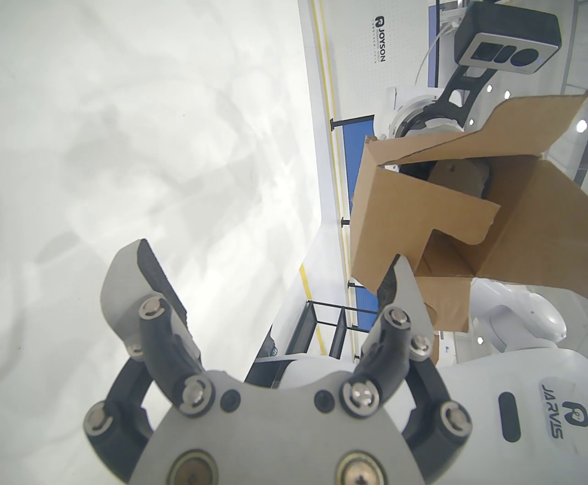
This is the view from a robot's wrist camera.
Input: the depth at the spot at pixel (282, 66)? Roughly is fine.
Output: Around 17 in.
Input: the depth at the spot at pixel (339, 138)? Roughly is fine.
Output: Around 113 in.
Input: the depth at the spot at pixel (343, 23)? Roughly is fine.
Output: Around 84 in.
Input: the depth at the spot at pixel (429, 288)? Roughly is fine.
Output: Around 6 in.
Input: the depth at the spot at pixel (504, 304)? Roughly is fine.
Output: Around 19 in.
